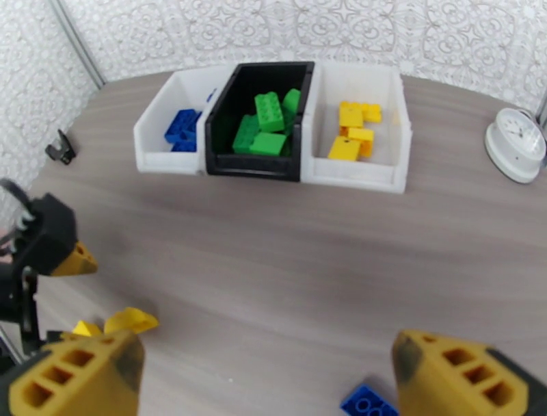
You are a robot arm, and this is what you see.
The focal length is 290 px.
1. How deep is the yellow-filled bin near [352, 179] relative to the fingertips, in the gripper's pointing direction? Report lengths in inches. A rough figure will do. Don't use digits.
nine inches
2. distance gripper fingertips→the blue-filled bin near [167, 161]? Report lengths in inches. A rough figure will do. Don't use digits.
thirteen inches
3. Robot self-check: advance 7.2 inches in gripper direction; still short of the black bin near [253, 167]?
yes
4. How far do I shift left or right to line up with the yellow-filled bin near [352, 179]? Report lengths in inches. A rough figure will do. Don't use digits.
three inches right
